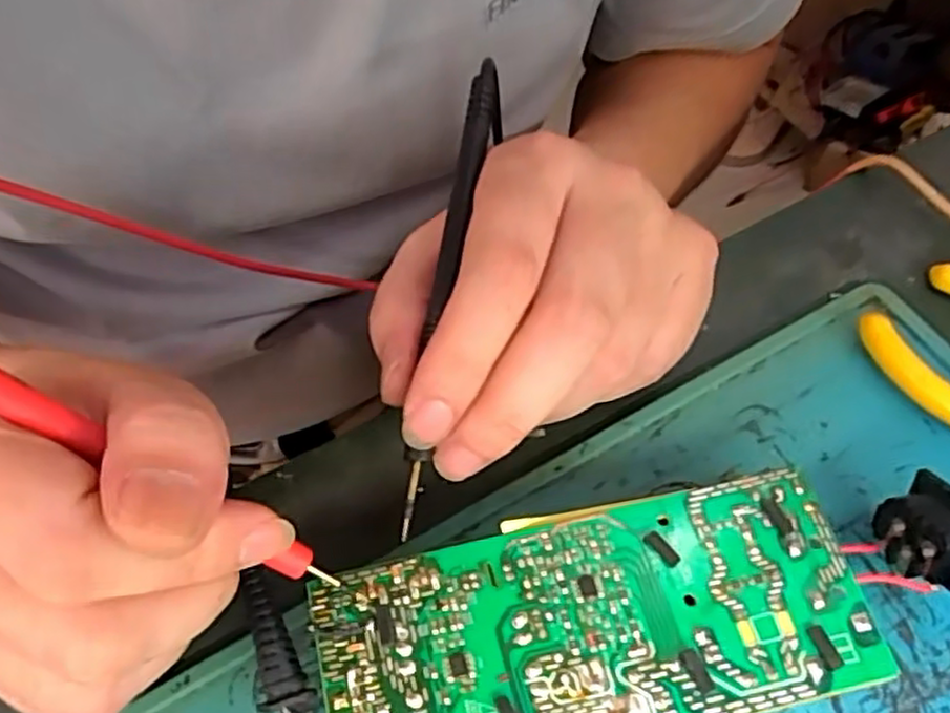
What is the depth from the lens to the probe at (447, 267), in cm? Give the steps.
Edge pixels: (495, 64), (398, 540)
Physical span across the line of sight: about 13.1 cm
Apparent span = sqrt((495 - 398)^2 + (540 - 64)^2) = 486 px
Focal length: about 770 px
Distance = focal length * physical span / apparent span = 770 * 13.1 / 486 = 20.8 cm
